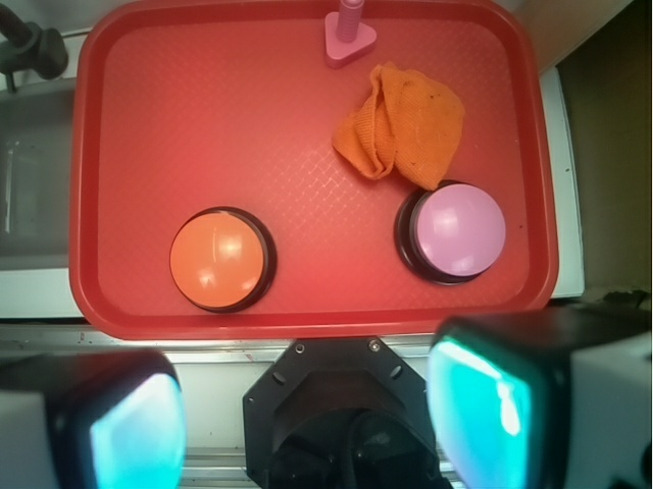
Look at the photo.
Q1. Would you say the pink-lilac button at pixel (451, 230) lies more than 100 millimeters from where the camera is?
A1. Yes

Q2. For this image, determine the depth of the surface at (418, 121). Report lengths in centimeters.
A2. 25.4

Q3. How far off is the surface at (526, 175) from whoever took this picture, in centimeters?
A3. 28.4

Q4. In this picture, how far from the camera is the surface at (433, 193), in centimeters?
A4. 25.5

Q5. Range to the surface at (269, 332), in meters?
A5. 0.264

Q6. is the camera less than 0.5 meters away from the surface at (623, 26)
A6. Yes

